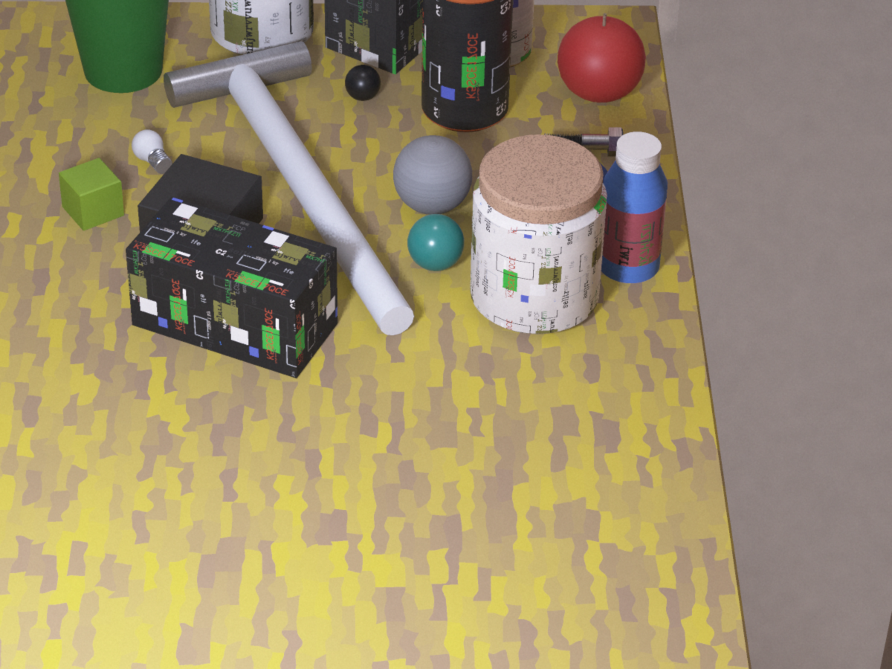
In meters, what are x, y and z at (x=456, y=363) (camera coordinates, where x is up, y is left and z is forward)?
(-0.019, -0.007, 1.644)

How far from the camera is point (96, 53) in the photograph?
1842mm

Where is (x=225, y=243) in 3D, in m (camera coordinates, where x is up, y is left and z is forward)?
(0.060, 0.146, 1.626)

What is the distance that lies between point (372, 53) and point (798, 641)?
3.424 ft

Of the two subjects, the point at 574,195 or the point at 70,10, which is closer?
the point at 574,195

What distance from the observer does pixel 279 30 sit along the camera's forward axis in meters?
1.886

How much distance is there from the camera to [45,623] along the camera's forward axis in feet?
4.799

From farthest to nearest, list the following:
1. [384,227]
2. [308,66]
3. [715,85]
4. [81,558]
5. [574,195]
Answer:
1. [715,85]
2. [308,66]
3. [384,227]
4. [574,195]
5. [81,558]

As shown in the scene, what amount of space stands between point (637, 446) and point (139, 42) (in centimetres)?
52.1

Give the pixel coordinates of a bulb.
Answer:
(151,150)

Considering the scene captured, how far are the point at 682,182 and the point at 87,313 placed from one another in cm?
170.2

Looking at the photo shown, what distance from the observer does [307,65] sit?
6.142 ft

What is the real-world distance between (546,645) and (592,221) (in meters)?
0.306

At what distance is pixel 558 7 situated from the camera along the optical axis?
1.967 m

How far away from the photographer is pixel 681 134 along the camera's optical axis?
3352 mm

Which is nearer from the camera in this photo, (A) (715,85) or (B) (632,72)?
(B) (632,72)

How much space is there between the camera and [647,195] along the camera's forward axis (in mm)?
1662

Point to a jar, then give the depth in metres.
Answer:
[537,234], 1.603 metres

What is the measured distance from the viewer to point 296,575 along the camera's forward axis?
4.907ft
